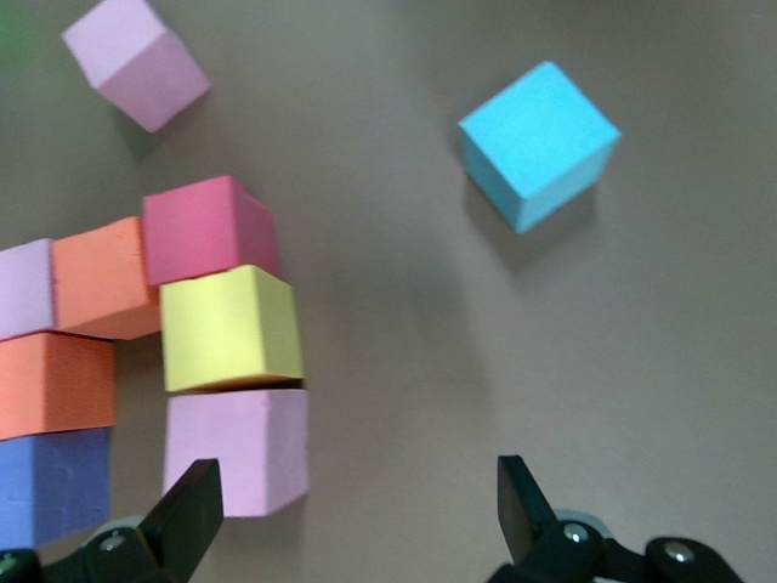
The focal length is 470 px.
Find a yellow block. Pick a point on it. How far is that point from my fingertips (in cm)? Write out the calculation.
Where the fingertips would meet: pixel (360, 464), depth ≈ 16.4 cm
Yellow block: pixel (231, 334), depth ≈ 26.1 cm
Forward = object depth - fingertip depth = 26.1 - 16.4 = 9.7 cm
Right of the fingertips ≈ -7.8 cm
Down from the fingertips ≈ -3.7 cm
Straight-line distance = sqrt(forward^2 + right^2 + down^2) = sqrt(9.7^2 + (-7.8)^2 + (-3.7)^2) = 13.0 cm
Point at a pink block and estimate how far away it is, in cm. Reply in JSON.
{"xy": [255, 430], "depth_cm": 24.6}
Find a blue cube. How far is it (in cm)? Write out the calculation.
Pixel: (52, 473)
Opposite edges: (52, 433), (55, 539)
Size in the image = sqrt((55 - 52)^2 + (539 - 433)^2) = 106 px
Actual size ≈ 6.2 cm
Distance = focal length * actual size / size in the image = 470 * 6.2 / 106 = 27.5 cm
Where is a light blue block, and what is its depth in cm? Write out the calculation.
Pixel: (538, 140)
Opposite edges: (480, 187), (592, 103)
Size in the image = sqrt((592 - 480)^2 + (187 - 103)^2) = 140 px
Actual size ≈ 7.9 cm
Distance = focal length * actual size / size in the image = 470 * 7.9 / 140 = 26.5 cm
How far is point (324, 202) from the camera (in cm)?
33.3
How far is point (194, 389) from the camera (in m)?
0.269
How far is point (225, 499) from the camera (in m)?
0.240
